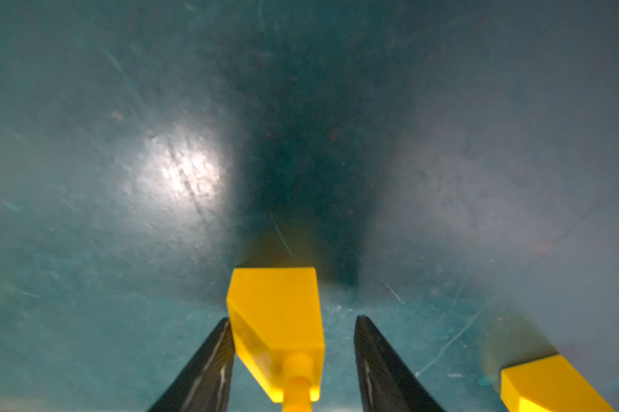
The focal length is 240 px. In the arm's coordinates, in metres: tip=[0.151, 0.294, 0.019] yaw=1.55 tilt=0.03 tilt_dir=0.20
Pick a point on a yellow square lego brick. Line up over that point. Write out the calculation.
Yellow square lego brick: at (277, 320)
Going straight down, the gripper lands at: (290, 333)
Error right in the image ≈ -0.004 m
Error up in the image ≈ 0.023 m
Image right, in the arm's axes = (cos(yaw), sin(yaw)) = (cos(1.55), sin(1.55)) = (0.021, 1.000)
Image up, in the arm's axes = (-sin(yaw), cos(yaw)) = (-1.000, 0.021)
Move = error right · image right + error up · image up = -0.004 · (0.021, 1.000) + 0.023 · (-1.000, 0.021) = (-0.023, -0.004) m
New position = tip + move = (0.151, 0.294) + (-0.023, -0.004) = (0.128, 0.290) m
Length of the move = √((-0.023)² + (-0.004)²) = 0.023 m
Lined up to begin with (within 0.02 m)? 0.023 ≥ 0.02, so no
